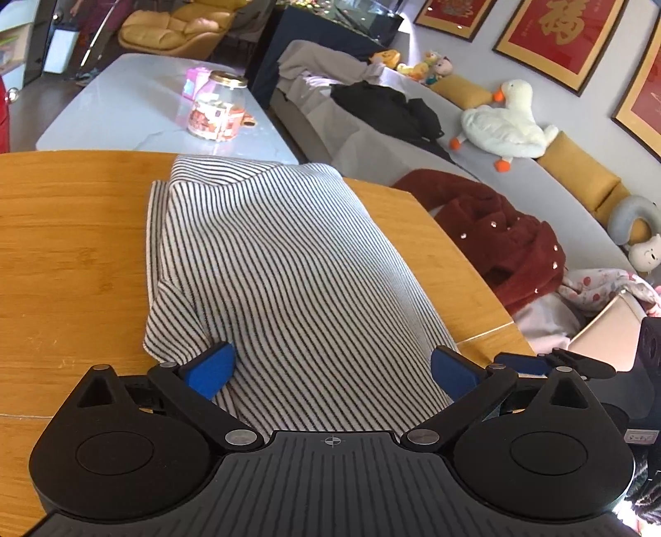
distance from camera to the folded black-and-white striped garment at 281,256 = 7.2 inches
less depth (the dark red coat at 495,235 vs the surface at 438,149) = The dark red coat at 495,235
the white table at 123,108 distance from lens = 21.7 inches
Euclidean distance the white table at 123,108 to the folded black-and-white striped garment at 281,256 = 28.5 inches
